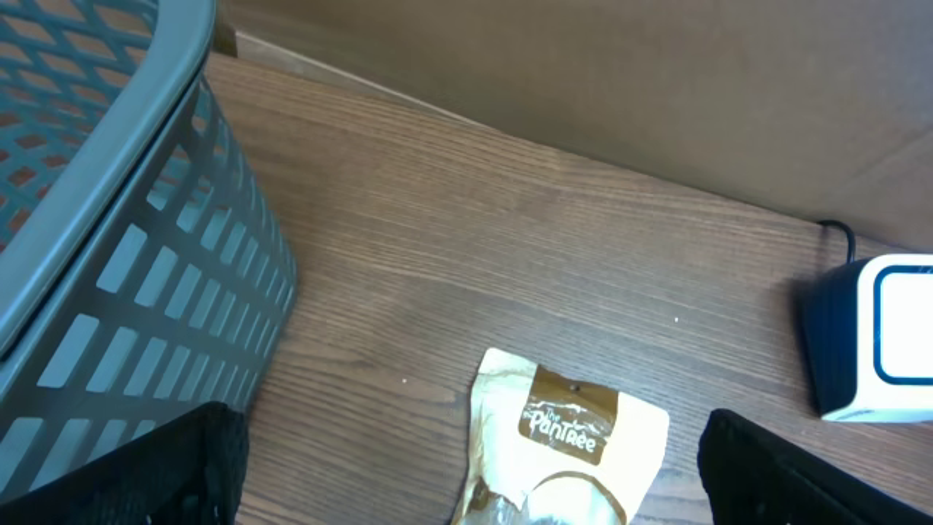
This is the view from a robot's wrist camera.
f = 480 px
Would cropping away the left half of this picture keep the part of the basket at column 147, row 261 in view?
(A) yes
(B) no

B

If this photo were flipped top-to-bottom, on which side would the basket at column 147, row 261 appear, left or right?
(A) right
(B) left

B

